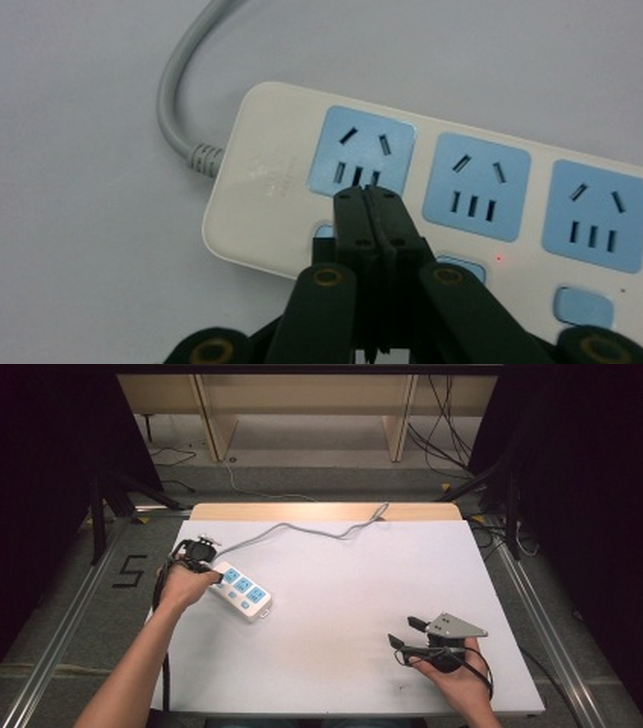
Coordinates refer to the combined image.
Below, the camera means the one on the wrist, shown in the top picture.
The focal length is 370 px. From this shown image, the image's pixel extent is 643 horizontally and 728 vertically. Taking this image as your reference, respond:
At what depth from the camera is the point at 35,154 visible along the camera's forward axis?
0.578 feet

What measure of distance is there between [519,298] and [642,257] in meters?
0.045

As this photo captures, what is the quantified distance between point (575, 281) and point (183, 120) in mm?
172

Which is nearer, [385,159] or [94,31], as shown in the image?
[385,159]

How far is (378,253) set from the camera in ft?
0.256

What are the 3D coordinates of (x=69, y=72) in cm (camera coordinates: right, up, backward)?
(-12.3, 5.4, -18.5)

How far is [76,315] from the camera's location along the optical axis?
6.25 inches

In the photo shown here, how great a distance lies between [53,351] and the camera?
0.512 ft

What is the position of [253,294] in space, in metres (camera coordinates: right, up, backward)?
(-0.028, -0.048, -0.156)

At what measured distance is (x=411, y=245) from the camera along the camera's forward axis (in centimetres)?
7.8

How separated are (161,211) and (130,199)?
1.6 centimetres

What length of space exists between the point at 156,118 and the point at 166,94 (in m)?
0.014

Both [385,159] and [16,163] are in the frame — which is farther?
[16,163]

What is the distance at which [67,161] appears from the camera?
0.174 m

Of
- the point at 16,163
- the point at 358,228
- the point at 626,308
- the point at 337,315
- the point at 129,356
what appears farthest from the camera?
the point at 16,163

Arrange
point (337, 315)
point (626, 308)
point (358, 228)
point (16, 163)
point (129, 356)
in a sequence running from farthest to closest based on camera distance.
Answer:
point (16, 163) → point (129, 356) → point (626, 308) → point (358, 228) → point (337, 315)

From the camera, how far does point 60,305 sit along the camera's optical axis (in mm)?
160

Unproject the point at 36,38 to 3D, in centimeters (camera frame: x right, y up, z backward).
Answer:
(-14.2, 7.2, -19.0)

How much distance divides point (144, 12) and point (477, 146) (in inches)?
6.79

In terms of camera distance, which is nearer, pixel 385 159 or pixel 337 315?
pixel 337 315

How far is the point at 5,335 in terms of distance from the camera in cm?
15.9

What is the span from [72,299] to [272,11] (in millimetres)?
161

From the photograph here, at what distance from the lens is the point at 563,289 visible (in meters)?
0.121
